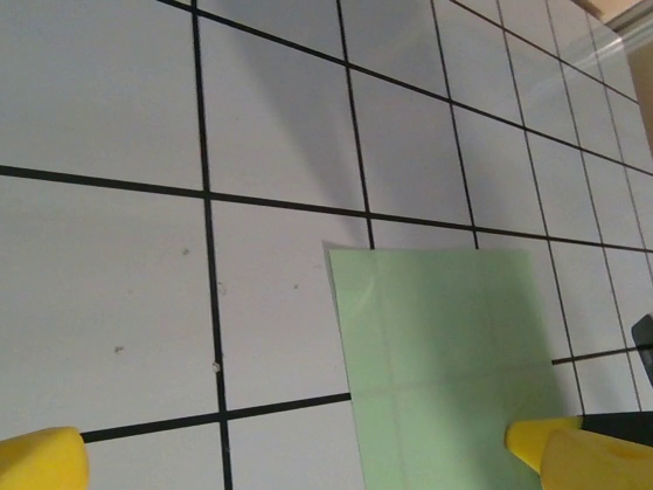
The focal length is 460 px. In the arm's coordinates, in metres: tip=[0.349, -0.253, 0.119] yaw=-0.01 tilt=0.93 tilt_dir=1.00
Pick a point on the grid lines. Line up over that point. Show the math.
Grid lines: at (352, 117)
Going straight down, the gripper lands at: (149, 436)
Gap right in the picture ≈ 0.102 m
Gap up in the picture ≈ 0.183 m
Picture right, in the arm's axes = (cos(yaw), sin(yaw)) = (cos(-0.01), sin(-0.01)) = (1.000, -0.010)
Picture up, in the arm's axes = (-sin(yaw), cos(yaw)) = (0.010, 1.000)
Move = gap right × picture right + gap up × picture up = 0.102 × (1.000, -0.010) + 0.183 × (0.010, 1.000) = (0.104, 0.182) m
Target = tip + move = (0.349, -0.253) + (0.104, 0.182) = (0.453, -0.071) m
Distance to move = √(0.104² + 0.182²) = 0.210 m
Lined up to begin with (within 0.02 m)? 0.210 ≥ 0.02, so no
